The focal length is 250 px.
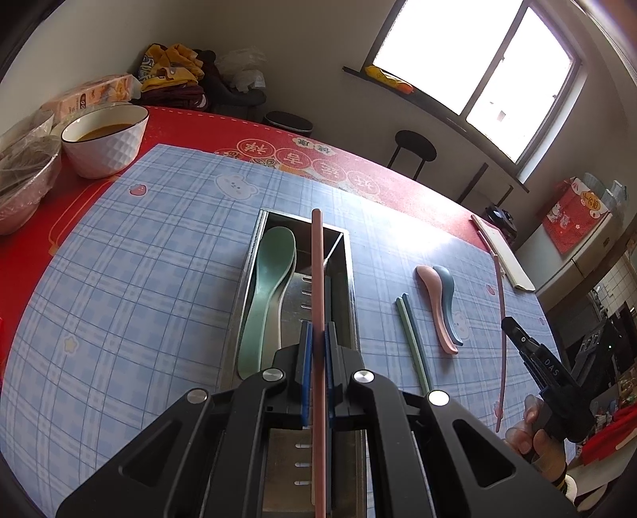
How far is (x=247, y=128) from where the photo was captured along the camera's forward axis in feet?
1.491

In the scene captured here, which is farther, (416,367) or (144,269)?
(416,367)

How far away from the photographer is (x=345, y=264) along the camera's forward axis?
0.231 metres

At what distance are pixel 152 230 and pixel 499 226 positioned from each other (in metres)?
1.536

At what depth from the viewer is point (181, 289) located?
0.632ft

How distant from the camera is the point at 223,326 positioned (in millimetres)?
188

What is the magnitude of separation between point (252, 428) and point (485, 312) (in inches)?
16.45

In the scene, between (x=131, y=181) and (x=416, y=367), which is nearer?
(x=416, y=367)

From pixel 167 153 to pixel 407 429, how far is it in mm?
429

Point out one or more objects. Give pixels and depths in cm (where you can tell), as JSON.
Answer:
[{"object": "blue spoon", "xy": [450, 290], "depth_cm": 31.2}, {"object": "pink chopstick", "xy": [317, 279], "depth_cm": 13.2}, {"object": "steel utensil tray", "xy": [345, 279], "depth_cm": 22.2}, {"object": "covered bowl", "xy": [24, 175]}, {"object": "tissue pack", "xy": [92, 95]}, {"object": "pink spoon", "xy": [433, 302], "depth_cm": 29.1}]

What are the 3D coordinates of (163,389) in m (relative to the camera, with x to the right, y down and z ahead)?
(-0.111, 0.090, 0.136)

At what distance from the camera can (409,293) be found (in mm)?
297

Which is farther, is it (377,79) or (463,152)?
(463,152)

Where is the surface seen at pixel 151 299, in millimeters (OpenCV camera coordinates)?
(-142, 29, 175)

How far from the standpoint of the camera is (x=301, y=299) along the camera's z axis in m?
0.233

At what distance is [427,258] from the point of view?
1.209 ft

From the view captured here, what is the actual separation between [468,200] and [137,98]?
1.825 metres

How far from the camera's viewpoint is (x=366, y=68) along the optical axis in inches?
34.95
